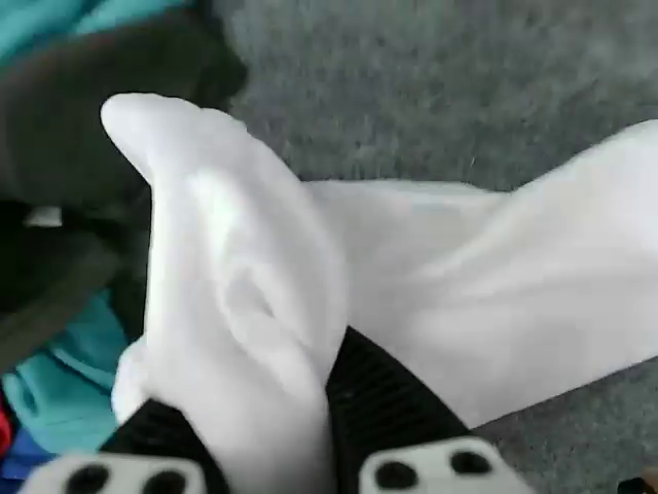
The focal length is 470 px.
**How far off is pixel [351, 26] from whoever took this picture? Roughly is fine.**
Roughly 23 cm.

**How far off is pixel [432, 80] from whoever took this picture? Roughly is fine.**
Roughly 23 cm.

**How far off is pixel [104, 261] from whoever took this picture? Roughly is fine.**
Roughly 21 cm.

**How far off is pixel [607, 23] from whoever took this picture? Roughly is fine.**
Roughly 22 cm.

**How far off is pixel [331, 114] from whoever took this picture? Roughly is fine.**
Roughly 23 cm.

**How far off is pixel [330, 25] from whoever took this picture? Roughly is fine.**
Roughly 23 cm.

